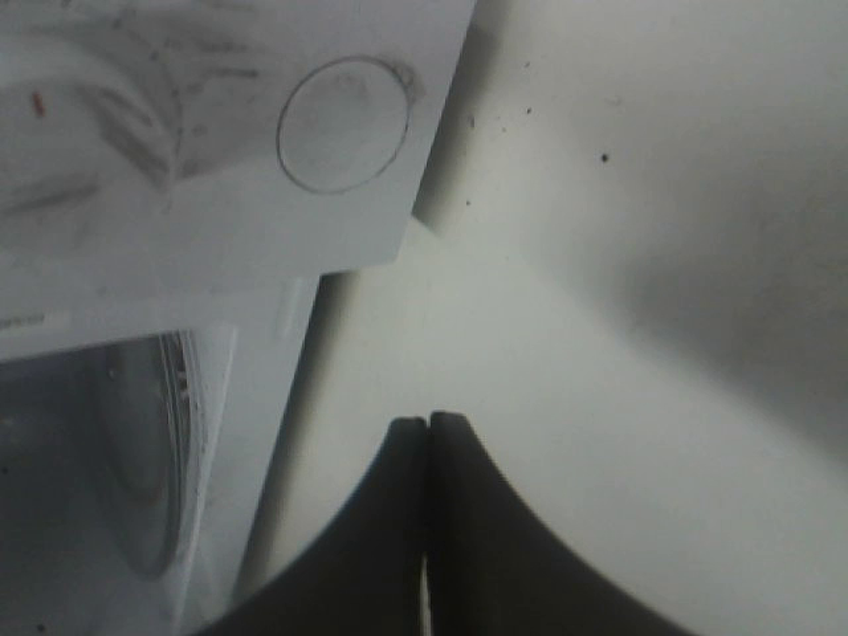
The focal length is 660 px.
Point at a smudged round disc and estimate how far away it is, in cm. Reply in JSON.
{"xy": [346, 126], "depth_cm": 15.8}
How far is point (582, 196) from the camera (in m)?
0.160
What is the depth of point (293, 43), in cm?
13.8
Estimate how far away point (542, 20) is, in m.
0.163
